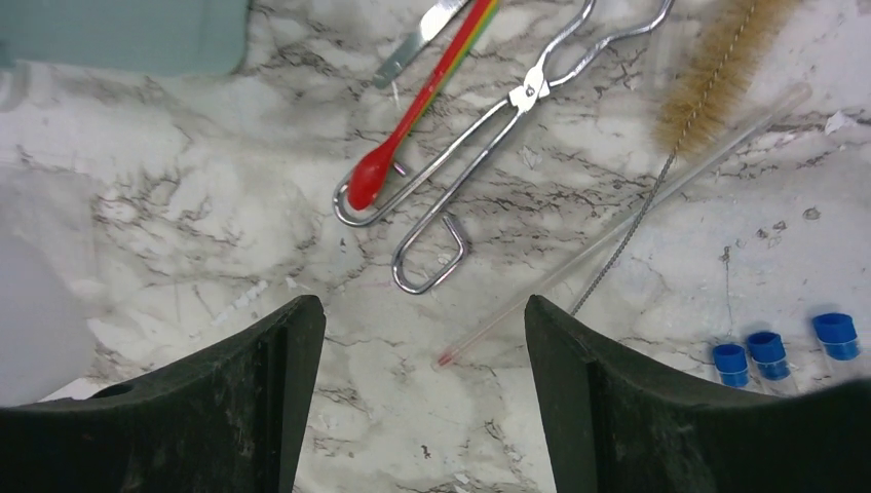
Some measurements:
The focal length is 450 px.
Q: To get the bristle brush near (703, 100) out of the picture by the longest sideways route, do I slide it left or right?
A: left
Q: If the photo were flipped upside down, which of the small vial near (763, 341) or the bristle brush near (703, 100) would end up nearer the top edge?
A: the small vial
Q: Which of the gripper's sides, right or left, faces the bristle brush near (703, 100) from the wrist camera's view?
A: right
Q: Sorting by position in the frame with the lowest in the image listed first, which of the bristle brush near (703, 100) or the small vial near (763, 341) comes first?
A: the small vial
